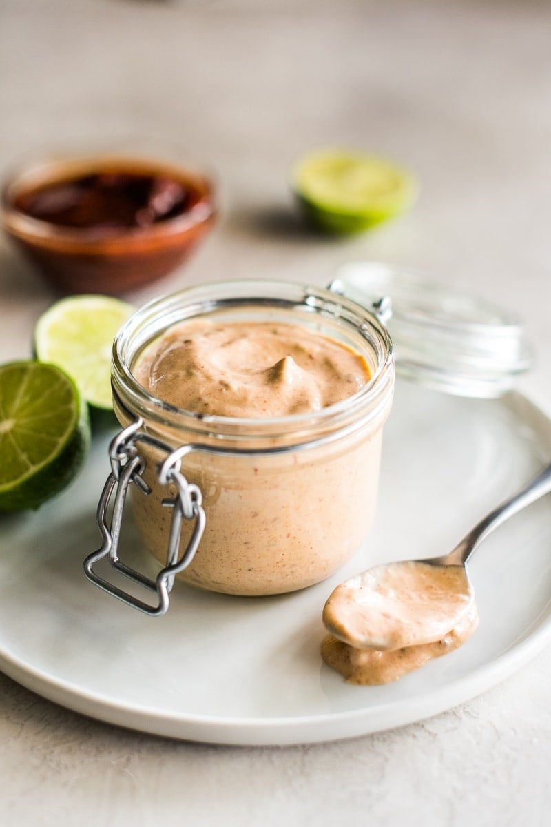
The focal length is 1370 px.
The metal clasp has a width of 2.7 cm.
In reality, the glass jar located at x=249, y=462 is 7.2 cm wide.
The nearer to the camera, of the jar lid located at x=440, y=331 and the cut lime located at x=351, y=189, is the jar lid.
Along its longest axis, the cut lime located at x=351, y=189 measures 5.6 cm.
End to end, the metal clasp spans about 4.9 cm.
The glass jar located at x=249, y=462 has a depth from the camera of 34.6 cm.
